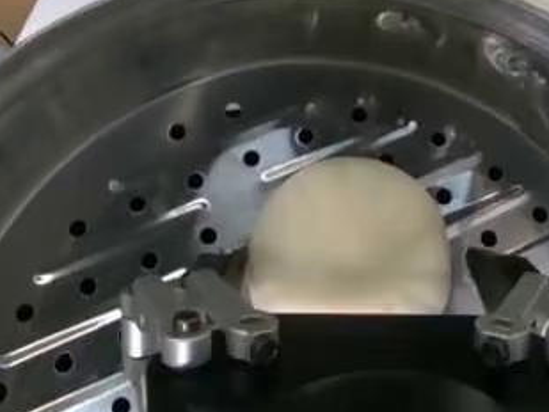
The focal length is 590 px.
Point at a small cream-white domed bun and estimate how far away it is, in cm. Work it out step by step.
Location: (345, 237)
Edges: (251, 235), (446, 235)
Size in pixels = 446 - 251 = 195 px
Physical size ~ 7.0 cm
Depth = focal length * physical size / size in pixels = 590 * 7.0 / 195 = 21.2 cm
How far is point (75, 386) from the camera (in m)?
0.216
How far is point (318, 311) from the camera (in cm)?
21.0
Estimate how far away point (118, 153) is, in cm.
23.7
